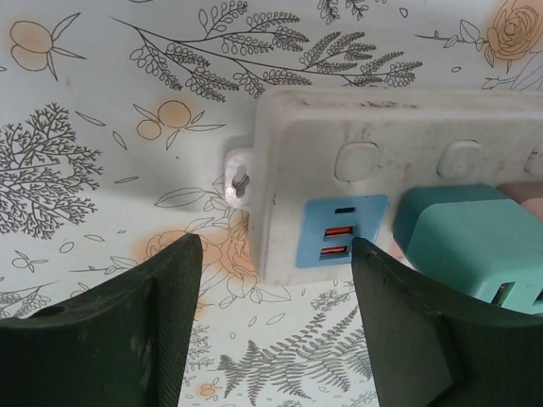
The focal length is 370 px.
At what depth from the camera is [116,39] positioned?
0.117m

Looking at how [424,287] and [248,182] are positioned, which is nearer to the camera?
[424,287]

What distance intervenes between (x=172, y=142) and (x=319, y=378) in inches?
8.17

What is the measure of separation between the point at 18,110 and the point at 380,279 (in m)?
0.128

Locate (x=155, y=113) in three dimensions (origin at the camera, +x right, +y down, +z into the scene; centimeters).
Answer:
(-4.2, -3.3, 13.3)

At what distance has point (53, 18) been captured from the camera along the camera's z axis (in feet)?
0.360

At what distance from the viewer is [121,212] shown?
153 mm

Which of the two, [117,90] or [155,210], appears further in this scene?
[155,210]

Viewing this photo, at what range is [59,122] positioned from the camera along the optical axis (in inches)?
5.01

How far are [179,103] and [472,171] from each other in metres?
0.113

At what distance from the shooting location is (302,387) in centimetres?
26.8

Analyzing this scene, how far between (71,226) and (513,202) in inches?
6.76

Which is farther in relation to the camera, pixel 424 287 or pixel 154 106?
pixel 154 106

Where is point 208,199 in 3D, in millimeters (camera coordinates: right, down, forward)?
(-27, -2, 159)

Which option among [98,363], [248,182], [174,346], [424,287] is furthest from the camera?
[248,182]

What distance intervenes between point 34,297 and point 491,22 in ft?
0.744

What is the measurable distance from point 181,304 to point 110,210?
0.058 metres

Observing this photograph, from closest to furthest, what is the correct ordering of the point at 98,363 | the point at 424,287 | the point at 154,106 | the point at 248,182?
the point at 98,363, the point at 424,287, the point at 154,106, the point at 248,182

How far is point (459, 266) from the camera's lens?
114 millimetres

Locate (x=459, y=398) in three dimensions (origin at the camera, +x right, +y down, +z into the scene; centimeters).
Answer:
(3.2, 3.4, 6.4)

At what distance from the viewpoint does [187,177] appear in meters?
0.151

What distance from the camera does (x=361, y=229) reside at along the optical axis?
0.483ft

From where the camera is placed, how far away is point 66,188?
14.1 cm
